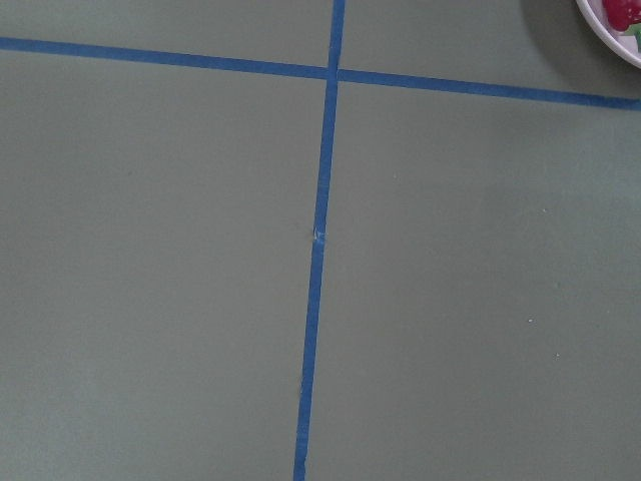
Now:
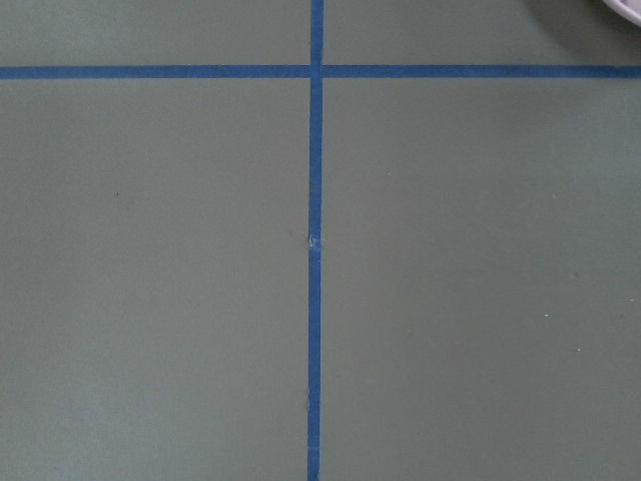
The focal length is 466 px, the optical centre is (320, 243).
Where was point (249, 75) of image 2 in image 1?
[269, 72]
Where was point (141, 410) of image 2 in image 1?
[134, 388]
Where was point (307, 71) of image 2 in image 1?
[324, 73]
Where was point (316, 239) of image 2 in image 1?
[321, 233]
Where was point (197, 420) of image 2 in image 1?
[190, 401]
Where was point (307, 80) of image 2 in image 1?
[324, 82]
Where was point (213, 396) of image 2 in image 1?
[208, 378]
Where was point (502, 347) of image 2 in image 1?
[487, 347]
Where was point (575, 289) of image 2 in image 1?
[557, 297]
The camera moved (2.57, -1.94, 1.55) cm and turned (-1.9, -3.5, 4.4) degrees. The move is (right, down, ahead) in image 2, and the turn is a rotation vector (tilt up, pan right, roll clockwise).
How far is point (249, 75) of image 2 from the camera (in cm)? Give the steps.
In image 1: (269, 72)
Lens distortion: small
With the camera's turn undone = (269, 72) rotated by (1.9, 3.5, -4.4) degrees = (284, 59)
Parallax in x = 284 - 249 = 35 px
Pixels from centre = 284 - 320 = -36 px
Depth = (focal length × move right - pixels from centre × move ahead) / parallax = (466 × 2.57 - (-36) × 1.55) / 35 = (1197.62 - (-55.8)) / 35 = 1253.42 / 35 = 35.8 cm
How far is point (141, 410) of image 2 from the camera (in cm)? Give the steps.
In image 1: (134, 388)
Lens distortion: small
With the camera's turn undone = (134, 388) rotated by (1.9, 3.5, -4.4) degrees = (179, 381)
Parallax in x = 179 - 141 = 38 px
Pixels from centre = 179 - 320 = -141 px
Depth = (focal length × move right - pixels from centre × move ahead) / parallax = (466 × 2.57 - (-141) × 1.55) / 38 = (1197.62 - (-218.55)) / 38 = 1416.17 / 38 = 37.3 cm
